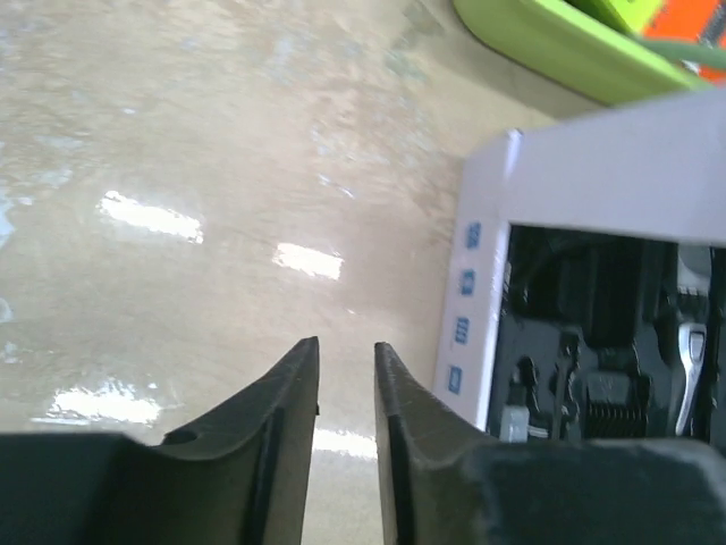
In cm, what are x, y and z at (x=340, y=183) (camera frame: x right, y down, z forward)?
(-1.9, -5.8, 27.9)

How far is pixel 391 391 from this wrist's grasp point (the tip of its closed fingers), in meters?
0.050

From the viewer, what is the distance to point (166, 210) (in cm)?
24.9

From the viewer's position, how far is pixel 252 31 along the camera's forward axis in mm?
265

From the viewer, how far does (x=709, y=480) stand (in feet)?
0.106

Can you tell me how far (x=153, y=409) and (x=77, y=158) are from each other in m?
0.143

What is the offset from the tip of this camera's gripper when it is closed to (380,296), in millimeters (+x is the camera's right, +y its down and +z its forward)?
(15, -11, 137)

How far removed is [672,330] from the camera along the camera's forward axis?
291 millimetres

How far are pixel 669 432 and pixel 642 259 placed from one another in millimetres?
114

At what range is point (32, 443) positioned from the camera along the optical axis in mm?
33

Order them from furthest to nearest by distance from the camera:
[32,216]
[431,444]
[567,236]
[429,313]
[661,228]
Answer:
[429,313] > [567,236] > [32,216] > [661,228] > [431,444]

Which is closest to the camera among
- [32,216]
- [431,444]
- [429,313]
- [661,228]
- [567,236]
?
[431,444]

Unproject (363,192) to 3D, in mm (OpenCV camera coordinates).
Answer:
(-4, -53, 283)

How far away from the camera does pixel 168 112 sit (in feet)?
0.820

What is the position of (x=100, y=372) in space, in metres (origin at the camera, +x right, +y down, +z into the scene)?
(-0.146, 0.052, 0.237)

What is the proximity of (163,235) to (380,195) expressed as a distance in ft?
0.433

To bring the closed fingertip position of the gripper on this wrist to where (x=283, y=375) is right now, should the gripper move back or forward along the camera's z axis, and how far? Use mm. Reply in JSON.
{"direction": "back", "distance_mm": 39}

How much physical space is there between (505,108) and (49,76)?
0.281 meters

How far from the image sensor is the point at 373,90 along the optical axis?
28.7 centimetres

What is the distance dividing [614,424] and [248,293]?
0.239 m

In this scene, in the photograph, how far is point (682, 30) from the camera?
0.277 m

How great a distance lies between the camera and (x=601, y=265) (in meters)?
0.278

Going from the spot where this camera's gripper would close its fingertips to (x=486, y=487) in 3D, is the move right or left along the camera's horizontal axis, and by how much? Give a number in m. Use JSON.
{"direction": "right", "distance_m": 0.017}

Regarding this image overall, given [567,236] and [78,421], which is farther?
[567,236]

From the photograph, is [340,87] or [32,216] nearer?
[32,216]

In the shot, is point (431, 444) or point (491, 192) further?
point (491, 192)
